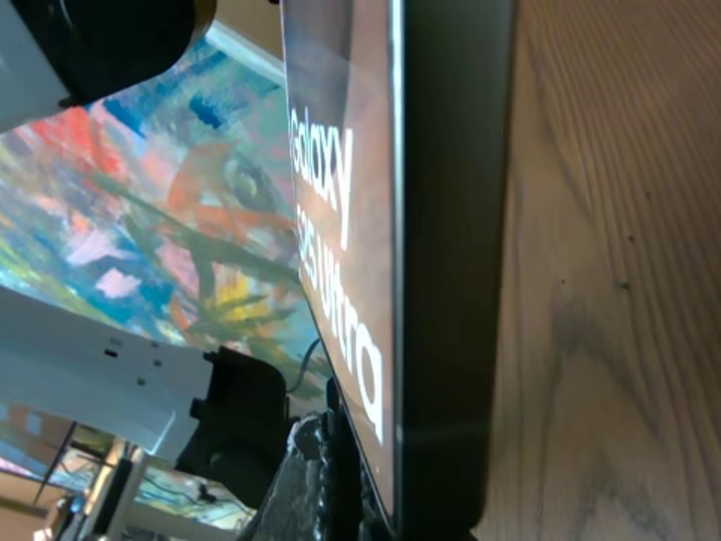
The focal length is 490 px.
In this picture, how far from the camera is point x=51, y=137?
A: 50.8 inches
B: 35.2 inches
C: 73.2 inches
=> B: 35.2 inches
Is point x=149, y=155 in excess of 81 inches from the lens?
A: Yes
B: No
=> B: No
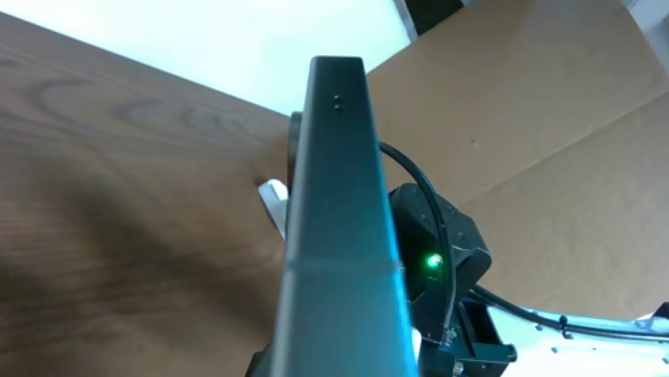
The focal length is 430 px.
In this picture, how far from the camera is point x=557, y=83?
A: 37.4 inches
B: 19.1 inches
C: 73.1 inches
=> A: 37.4 inches
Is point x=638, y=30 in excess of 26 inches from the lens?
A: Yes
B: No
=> A: Yes
